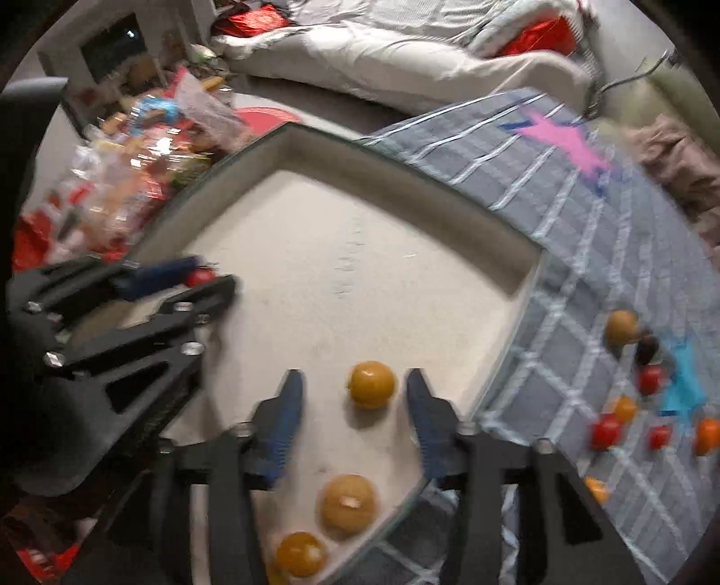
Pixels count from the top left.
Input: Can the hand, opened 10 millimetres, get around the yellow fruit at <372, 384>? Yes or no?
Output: no
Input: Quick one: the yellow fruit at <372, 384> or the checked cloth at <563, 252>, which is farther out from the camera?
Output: It would be the checked cloth.
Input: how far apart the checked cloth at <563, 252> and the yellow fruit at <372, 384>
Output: Around 173 millimetres, point to point.
